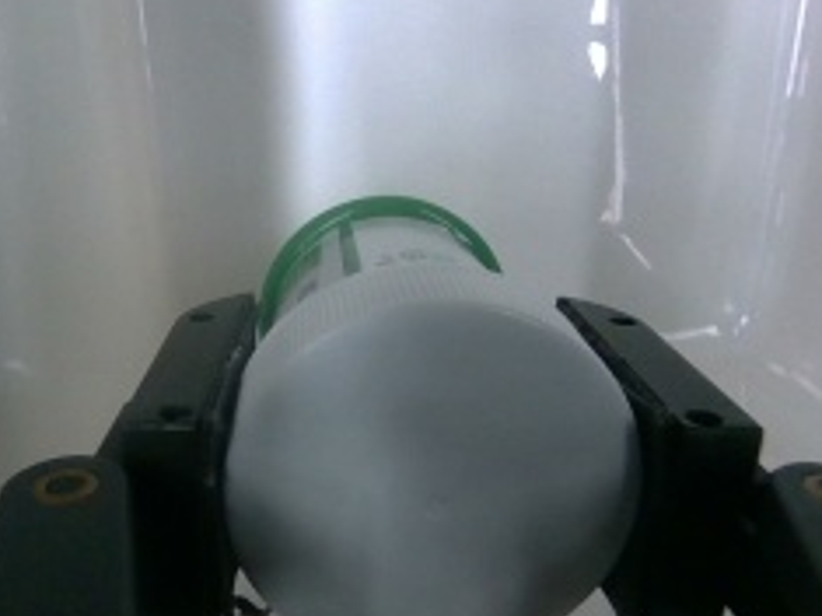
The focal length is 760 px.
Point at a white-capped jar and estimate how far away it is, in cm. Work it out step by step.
Position in the image: (428, 484)
Edges: (238, 393), (641, 482)
Apparent size = √((641 - 238)² + (482 - 393)²) = 413 px
Real size ≈ 4.1 cm
Depth = focal length × real size / apparent size = 760 × 4.1 / 413 = 7.5 cm
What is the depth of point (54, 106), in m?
0.173
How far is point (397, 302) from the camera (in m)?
0.072
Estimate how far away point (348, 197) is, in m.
0.183
